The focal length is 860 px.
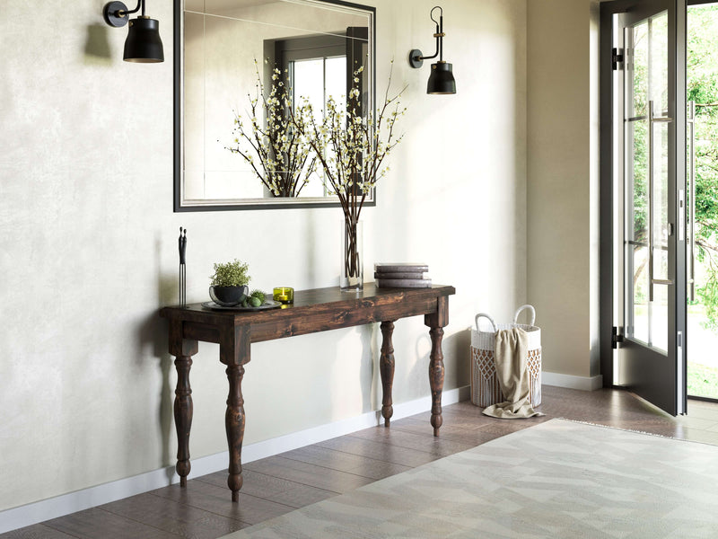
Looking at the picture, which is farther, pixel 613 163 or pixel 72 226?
pixel 613 163

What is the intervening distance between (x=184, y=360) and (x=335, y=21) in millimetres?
1917

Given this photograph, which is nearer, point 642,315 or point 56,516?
point 56,516

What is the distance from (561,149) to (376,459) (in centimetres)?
265

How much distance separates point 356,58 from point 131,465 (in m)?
2.33

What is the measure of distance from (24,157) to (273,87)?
4.34 ft

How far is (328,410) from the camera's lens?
14.6 feet

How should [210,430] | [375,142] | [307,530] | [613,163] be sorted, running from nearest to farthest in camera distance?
[307,530] → [210,430] → [375,142] → [613,163]

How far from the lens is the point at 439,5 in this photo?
5004 millimetres

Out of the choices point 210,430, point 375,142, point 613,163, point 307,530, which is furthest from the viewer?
point 613,163

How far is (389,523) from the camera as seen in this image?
3236mm

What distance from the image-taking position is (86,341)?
11.0 feet

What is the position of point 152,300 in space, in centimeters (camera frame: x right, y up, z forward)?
(-87, -13, 360)

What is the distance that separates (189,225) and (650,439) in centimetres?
254

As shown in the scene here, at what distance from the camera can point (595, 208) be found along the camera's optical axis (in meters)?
5.61

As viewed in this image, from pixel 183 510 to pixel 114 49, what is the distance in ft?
6.06

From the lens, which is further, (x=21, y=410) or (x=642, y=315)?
(x=642, y=315)

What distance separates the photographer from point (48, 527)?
319 cm

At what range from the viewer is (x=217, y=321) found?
338 centimetres

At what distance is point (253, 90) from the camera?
3.99 metres

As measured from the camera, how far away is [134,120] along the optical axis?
11.5 ft

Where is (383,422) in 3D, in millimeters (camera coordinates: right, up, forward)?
(137, -848, 4746)

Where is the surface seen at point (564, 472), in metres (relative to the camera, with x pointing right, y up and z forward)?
(0.92, -0.91, 3.82)
